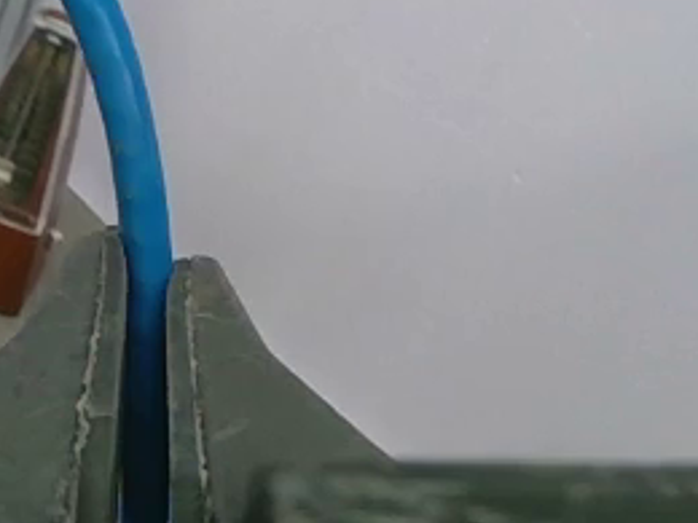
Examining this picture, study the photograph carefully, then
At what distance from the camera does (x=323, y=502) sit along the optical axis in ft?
0.115

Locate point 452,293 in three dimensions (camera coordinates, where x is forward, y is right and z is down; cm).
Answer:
(79.1, 6.5, 2.0)

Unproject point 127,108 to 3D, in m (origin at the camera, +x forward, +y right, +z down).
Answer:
(0.129, -0.025, -0.017)

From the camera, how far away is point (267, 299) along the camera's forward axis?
88.5 cm

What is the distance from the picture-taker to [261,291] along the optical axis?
887mm

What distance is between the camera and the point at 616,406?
0.733 metres

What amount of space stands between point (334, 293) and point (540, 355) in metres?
0.160

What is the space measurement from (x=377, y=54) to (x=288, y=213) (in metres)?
0.139

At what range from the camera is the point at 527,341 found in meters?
0.761

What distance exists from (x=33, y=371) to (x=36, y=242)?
696 mm

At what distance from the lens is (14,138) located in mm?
751

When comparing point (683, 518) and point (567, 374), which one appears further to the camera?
point (567, 374)

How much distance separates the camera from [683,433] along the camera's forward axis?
71.1 cm

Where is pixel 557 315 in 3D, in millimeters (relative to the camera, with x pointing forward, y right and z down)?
(748, 124, 31)

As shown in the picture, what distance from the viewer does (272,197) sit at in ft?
2.857

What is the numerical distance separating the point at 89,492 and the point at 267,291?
0.811 m

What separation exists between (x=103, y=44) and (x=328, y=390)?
2.423 feet

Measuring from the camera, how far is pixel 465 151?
77.5cm
